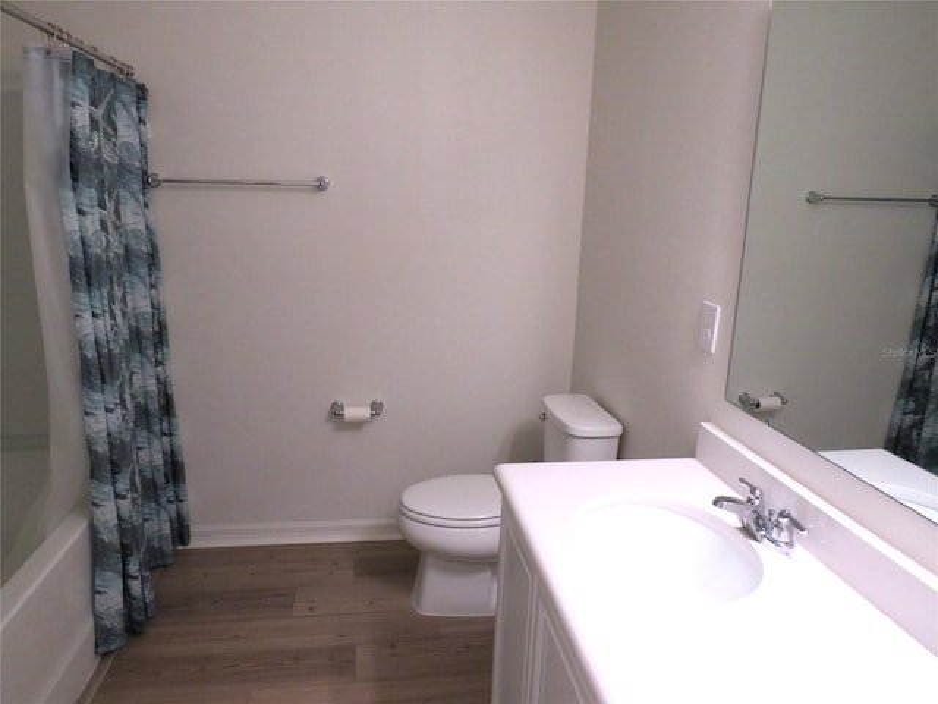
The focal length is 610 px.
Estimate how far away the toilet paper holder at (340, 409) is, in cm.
255.5
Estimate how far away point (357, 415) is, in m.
2.508
